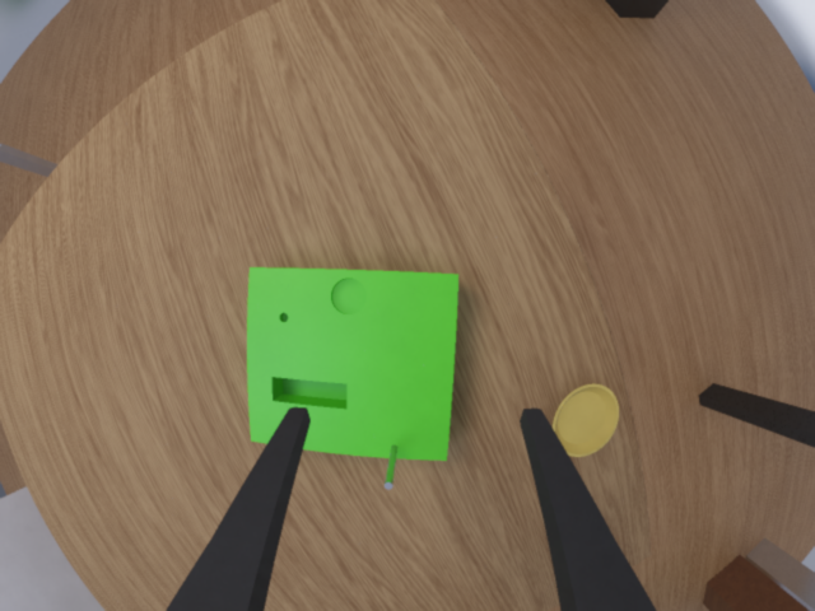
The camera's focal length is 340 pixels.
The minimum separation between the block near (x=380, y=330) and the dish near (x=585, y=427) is 4 inches.
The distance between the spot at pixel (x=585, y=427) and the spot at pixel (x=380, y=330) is 8 inches.
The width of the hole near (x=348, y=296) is 1 inch.
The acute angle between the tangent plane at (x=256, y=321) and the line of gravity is 90 degrees.
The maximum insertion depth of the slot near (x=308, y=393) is 1 inch.
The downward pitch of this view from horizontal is 89 degrees.
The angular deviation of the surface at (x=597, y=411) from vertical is 90 degrees.
